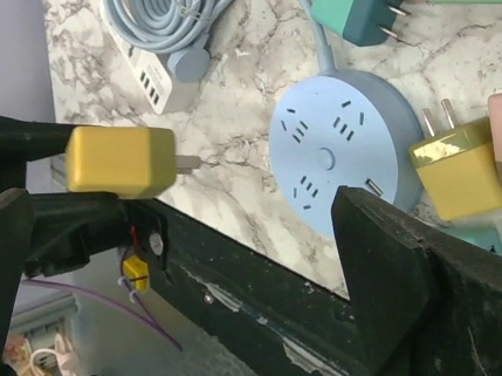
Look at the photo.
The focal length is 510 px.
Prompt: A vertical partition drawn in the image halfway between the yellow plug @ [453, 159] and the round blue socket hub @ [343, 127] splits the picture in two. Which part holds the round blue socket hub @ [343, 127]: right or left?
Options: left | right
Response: left

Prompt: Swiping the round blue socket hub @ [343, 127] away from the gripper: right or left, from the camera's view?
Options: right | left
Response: right

